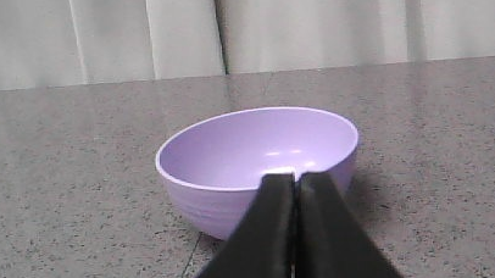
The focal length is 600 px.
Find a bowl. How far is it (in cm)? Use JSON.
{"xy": [213, 163], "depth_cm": 44.1}
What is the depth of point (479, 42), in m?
0.758
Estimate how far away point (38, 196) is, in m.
0.491
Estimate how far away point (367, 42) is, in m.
0.769
